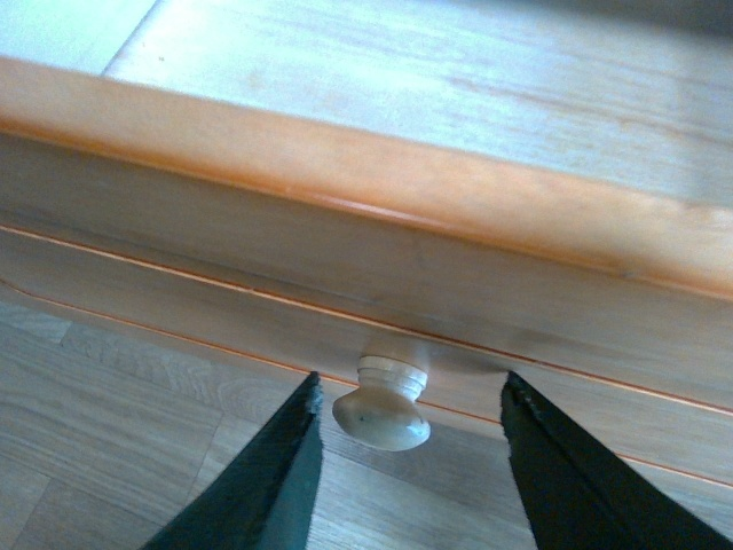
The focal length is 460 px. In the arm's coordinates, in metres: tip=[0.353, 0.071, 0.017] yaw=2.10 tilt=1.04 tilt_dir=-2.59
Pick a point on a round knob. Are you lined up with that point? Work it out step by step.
Round knob: pixel (380, 415)
Where the gripper would land if lowered straight down: (401, 393)
Offset right in the picture ≈ -0.004 m
Offset up in the picture ≈ -0.006 m
Picture right, in the arm's axes = (cos(yaw), sin(yaw)) = (cos(2.10), sin(2.10)) = (-0.505, 0.863)
Picture up, in the arm's axes = (-sin(yaw), cos(yaw)) = (-0.863, -0.505)
Move = offset right × picture right + offset up × picture up = -0.004 × (-0.505, 0.863) + (-0.006) × (-0.863, -0.505) = (0.007, 0.000) m
Goal = tip + move = (0.353, 0.071) + (0.007, 0.000) = (0.360, 0.071) m
Length of the move = √(0.007² + 0.000²) = 0.007 m
Lined up (within 0.02 m)? 0.007 < 0.02, so yes
